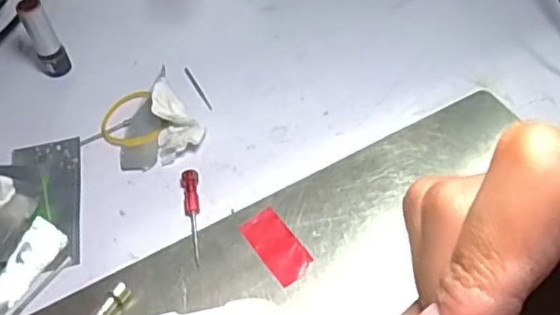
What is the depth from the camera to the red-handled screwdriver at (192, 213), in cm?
33.1
